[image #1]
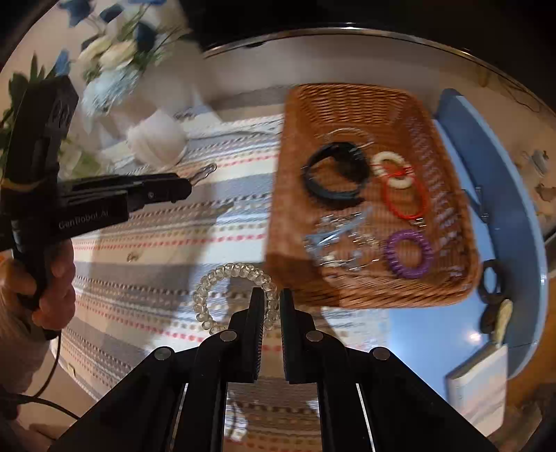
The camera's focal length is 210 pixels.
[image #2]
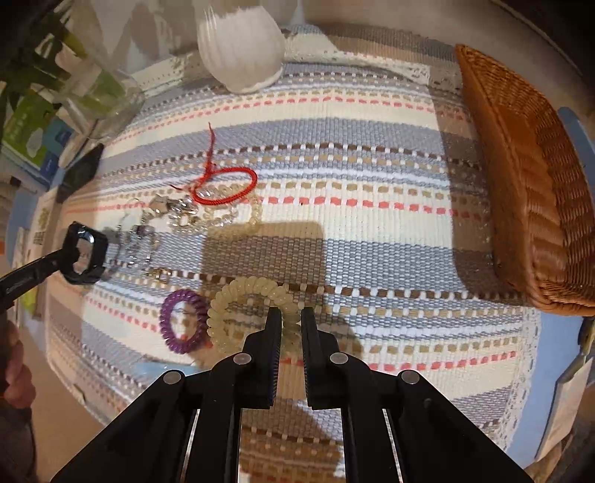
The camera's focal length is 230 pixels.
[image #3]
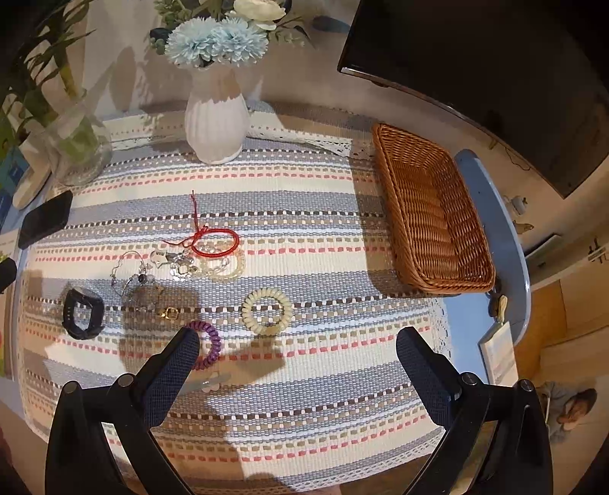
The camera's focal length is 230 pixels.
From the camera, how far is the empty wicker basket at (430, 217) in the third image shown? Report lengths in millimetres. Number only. 342
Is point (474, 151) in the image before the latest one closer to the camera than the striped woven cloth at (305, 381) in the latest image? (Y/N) Y.
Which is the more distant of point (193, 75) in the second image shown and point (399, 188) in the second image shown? point (193, 75) in the second image shown
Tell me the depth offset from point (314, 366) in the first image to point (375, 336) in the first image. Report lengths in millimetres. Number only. 105
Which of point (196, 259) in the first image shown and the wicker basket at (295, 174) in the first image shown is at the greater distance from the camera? point (196, 259) in the first image shown
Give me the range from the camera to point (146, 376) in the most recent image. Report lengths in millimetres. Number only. 64
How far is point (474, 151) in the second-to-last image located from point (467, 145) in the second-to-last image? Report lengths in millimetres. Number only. 9
